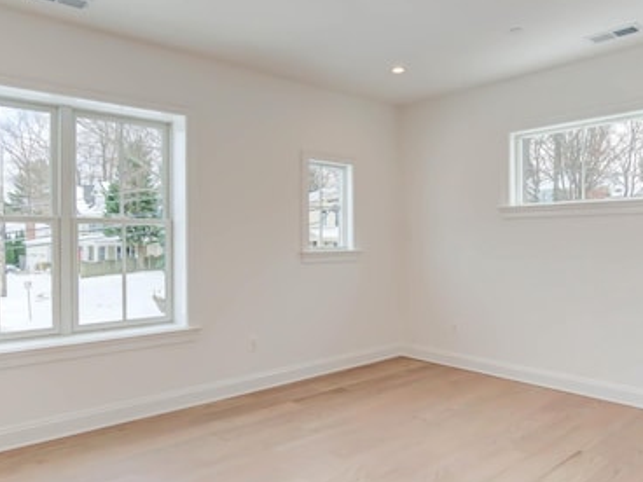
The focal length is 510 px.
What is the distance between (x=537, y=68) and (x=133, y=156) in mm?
3367

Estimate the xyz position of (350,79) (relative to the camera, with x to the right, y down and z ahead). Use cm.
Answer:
(27, -146, 467)

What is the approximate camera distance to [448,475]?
271cm

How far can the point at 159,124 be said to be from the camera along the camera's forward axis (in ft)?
13.6

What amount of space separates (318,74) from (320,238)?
154 centimetres

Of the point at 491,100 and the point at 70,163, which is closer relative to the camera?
the point at 70,163

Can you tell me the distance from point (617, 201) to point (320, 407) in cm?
279

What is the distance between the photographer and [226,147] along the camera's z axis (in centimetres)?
426

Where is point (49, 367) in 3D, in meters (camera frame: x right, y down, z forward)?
(-1.74, 0.82, 3.43)

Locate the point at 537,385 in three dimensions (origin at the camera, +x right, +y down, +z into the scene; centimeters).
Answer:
(188, 125, 432)

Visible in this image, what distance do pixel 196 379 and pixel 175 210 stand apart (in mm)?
1336

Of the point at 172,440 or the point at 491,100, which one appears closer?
the point at 172,440

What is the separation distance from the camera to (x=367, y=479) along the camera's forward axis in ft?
8.89

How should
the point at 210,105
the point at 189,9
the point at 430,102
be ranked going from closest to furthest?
the point at 189,9 → the point at 210,105 → the point at 430,102

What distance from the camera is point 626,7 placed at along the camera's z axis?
10.2 ft

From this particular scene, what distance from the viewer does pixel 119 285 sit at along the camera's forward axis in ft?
12.9

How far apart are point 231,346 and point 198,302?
0.48 metres

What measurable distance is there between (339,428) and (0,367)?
2.14 meters

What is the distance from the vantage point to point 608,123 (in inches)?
158

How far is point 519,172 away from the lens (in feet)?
15.2

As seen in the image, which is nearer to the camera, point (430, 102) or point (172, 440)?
point (172, 440)

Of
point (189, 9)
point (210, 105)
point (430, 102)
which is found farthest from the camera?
point (430, 102)

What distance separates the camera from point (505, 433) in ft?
10.7
